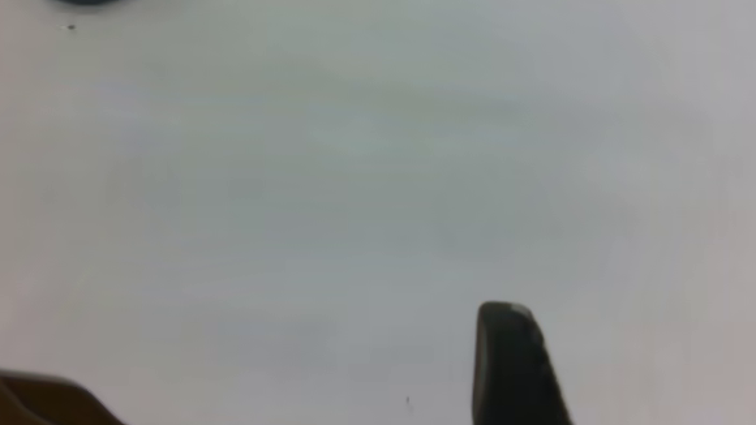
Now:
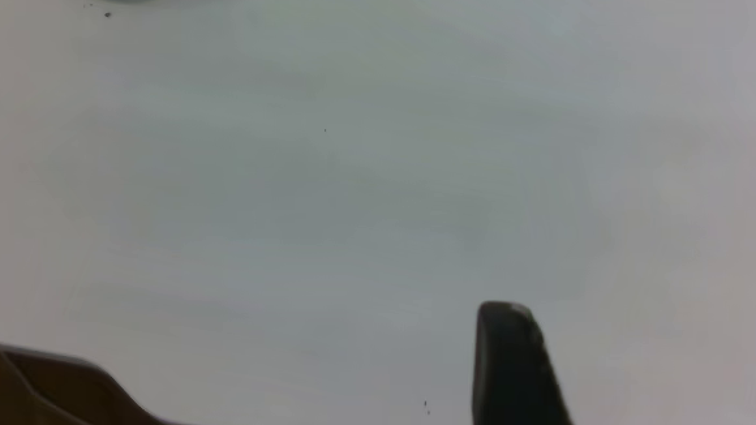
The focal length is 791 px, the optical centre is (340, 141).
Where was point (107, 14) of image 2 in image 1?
[71, 27]
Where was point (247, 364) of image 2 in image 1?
[229, 373]
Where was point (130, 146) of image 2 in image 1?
[101, 159]
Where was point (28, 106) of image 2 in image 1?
out of view
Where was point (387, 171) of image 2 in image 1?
[362, 170]
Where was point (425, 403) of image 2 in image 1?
[409, 401]
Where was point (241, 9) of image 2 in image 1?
[207, 14]
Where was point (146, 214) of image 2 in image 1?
[121, 227]
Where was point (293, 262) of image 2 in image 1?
[272, 267]
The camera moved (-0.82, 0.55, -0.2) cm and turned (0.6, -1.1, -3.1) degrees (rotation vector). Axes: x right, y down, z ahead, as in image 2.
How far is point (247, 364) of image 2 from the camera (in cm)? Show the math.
Same point in image 1: (229, 373)
Lens distortion: small
Corrected for the turn = (229, 373) rotated by (-0.6, 1.1, 3.1) degrees = (232, 375)
Shift in x = 232 - 247 = -15 px
Pixels from centre = 232 - 340 = -108 px
Depth = (focal length * move right - pixels from centre * move ahead) / shift = (791 * (-0.82) - (-108) * (-0.2)) / (-15) = (-648.62 - 21.6) / (-15) = -670.22 / (-15) = 44.7 cm
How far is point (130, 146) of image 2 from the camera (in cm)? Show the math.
Same point in image 1: (101, 159)
Lens distortion: small
Corrected for the turn = (101, 159) rotated by (-0.6, 1.1, 3.1) degrees = (117, 155)
Shift in x = 117 - 130 = -13 px
Pixels from centre = 117 - 340 = -223 px
Depth = (focal length * move right - pixels from centre * move ahead) / shift = (791 * (-0.82) - (-223) * (-0.2)) / (-13) = (-648.62 - 44.6) / (-13) = -693.22 / (-13) = 53.3 cm
